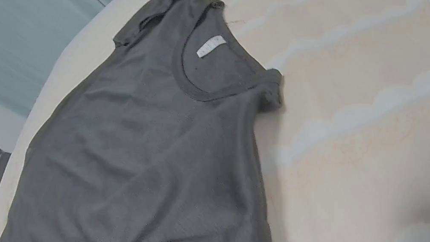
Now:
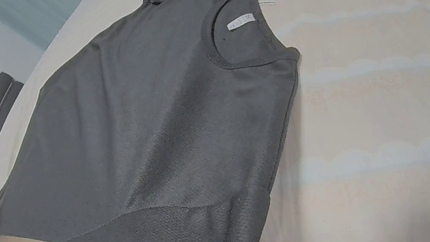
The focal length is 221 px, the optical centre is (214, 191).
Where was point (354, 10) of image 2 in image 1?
[354, 23]
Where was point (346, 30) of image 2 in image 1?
[355, 50]
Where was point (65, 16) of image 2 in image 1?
[42, 82]
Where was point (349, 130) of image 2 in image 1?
[405, 195]
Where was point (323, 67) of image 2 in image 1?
[345, 107]
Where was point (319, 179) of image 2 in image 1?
out of view
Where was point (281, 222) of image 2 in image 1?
out of view
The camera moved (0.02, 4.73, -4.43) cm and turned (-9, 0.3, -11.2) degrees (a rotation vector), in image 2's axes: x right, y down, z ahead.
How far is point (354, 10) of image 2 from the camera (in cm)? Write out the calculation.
Same point in image 1: (354, 23)
Lens distortion: too large to triangulate
Estimated depth ≈ 15.4 cm
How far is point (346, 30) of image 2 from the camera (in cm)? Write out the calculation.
Same point in image 1: (355, 50)
Lens distortion: too large to triangulate
Estimated depth ≈ 15.3 cm
